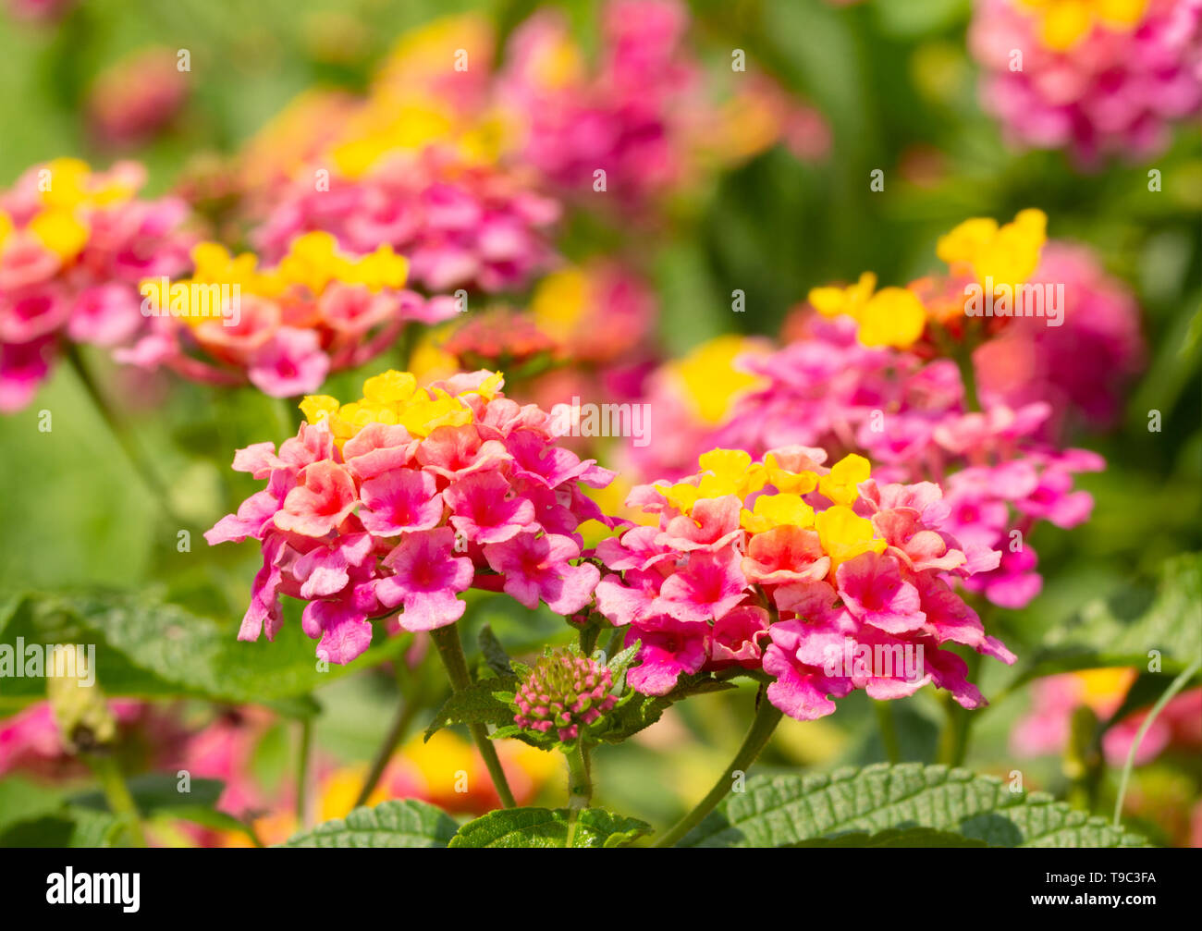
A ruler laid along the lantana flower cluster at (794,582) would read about 3.9 cm.
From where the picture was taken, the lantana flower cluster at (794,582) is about 19.3 cm away.
